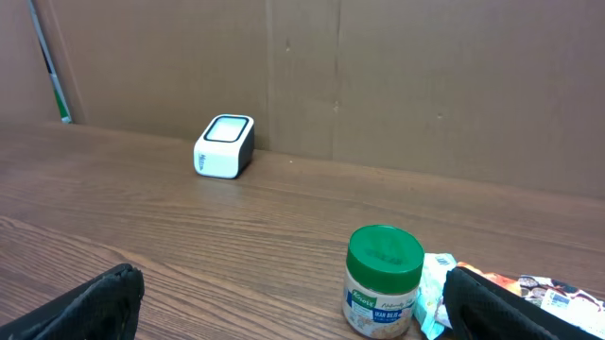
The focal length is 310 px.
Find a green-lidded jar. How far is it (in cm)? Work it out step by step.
Location: (385, 256)
Edges: (345, 276), (416, 287)
Span in pixels = sqrt((416 - 345)**2 + (287 - 276)**2) = 72 px
Physical span ~ 5.9 cm
Distance from the camera = focal length * physical span / span in pixels = 310 * 5.9 / 72 = 25.4 cm
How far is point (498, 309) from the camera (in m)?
0.071
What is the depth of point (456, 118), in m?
0.538
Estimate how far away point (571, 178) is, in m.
0.511
